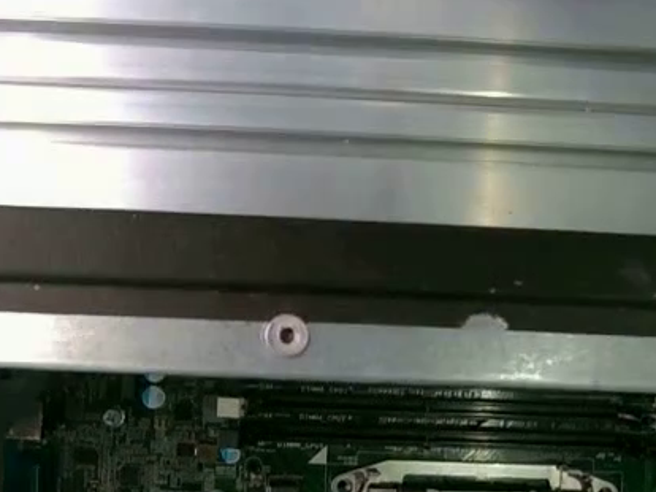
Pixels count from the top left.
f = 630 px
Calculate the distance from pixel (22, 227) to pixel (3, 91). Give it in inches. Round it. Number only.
7
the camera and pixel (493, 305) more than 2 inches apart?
Yes
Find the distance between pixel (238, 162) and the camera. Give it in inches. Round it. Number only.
9
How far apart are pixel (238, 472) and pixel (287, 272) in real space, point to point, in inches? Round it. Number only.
6
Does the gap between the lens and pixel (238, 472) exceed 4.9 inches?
Yes
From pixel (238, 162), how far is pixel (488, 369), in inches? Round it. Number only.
7
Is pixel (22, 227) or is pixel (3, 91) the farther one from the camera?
pixel (3, 91)
